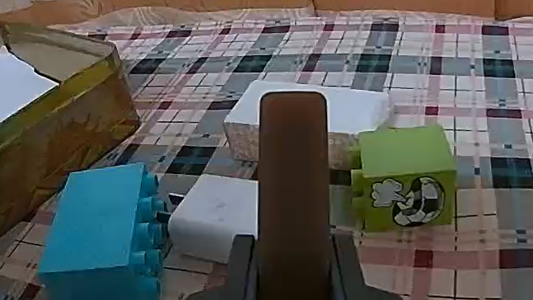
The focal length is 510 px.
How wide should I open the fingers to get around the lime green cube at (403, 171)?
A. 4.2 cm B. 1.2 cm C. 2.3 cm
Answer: A
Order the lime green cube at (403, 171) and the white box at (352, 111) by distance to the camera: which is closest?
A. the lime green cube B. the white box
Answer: A
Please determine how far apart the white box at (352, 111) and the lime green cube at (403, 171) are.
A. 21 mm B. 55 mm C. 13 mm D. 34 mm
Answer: B
